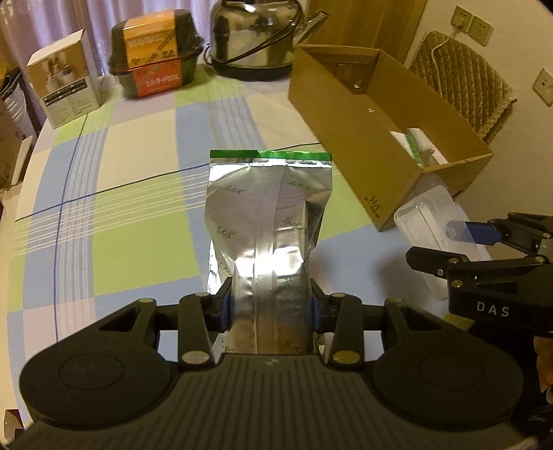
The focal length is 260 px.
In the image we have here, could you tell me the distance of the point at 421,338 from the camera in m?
0.062

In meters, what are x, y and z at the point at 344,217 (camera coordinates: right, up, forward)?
(0.104, 0.006, 0.359)

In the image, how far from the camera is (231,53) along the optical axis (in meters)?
0.476

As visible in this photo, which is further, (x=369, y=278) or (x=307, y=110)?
(x=307, y=110)

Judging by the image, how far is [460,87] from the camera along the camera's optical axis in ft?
1.960

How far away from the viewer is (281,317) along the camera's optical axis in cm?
12.1

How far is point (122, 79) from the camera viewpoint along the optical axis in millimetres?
411

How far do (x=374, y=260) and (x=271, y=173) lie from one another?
232 mm

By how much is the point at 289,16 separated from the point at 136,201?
1.543 feet

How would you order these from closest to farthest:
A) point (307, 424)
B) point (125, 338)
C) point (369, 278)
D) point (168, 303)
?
1. point (307, 424)
2. point (125, 338)
3. point (168, 303)
4. point (369, 278)

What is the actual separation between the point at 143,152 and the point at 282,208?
35.0cm

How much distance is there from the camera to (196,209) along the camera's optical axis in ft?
1.132

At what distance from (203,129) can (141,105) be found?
179 mm

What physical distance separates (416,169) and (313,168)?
15.8 cm

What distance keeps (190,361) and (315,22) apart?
1.893 ft

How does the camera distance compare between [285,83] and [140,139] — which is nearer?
[140,139]

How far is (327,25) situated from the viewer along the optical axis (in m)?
0.641

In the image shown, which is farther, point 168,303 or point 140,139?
point 140,139

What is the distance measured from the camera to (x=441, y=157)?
15.50 inches

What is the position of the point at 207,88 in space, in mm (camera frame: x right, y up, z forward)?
(-142, 294, 502)

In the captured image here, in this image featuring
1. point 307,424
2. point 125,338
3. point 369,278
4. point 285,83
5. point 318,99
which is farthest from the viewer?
point 285,83

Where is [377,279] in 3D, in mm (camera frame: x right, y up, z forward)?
(138, -76, 312)

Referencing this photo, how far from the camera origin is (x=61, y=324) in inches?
9.16
